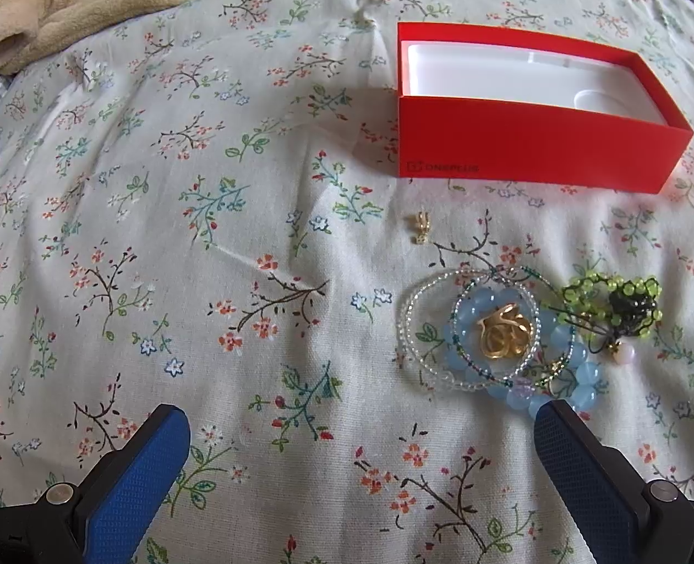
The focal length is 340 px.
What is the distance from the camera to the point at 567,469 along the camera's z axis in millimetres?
81

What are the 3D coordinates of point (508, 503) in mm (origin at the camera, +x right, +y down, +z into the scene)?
(66, 92, 139)

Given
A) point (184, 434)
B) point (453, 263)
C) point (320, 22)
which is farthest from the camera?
point (320, 22)

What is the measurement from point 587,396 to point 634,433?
33 millimetres

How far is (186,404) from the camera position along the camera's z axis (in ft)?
0.57

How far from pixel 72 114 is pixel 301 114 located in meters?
0.31

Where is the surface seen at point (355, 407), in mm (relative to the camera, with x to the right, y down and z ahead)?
(4, 54, 167)

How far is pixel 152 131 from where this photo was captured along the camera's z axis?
0.28m

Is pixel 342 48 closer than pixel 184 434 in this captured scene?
No

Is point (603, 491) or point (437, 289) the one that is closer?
point (603, 491)

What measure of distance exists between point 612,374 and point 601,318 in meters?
0.03

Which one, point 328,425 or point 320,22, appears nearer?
point 328,425

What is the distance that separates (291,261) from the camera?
8.03 inches

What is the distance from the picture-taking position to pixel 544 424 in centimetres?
9.7

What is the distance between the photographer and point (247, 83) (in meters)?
0.28

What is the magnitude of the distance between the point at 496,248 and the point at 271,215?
12.2cm

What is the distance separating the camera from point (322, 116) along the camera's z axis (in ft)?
0.83

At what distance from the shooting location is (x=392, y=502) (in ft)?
0.47

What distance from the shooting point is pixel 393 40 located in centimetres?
29.9

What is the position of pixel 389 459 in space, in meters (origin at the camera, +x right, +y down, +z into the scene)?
(0.017, 0.073, 0.154)

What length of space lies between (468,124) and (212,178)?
155mm

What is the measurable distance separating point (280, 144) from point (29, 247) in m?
0.22

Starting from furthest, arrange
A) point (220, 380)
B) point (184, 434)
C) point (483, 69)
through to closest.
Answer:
point (483, 69), point (220, 380), point (184, 434)
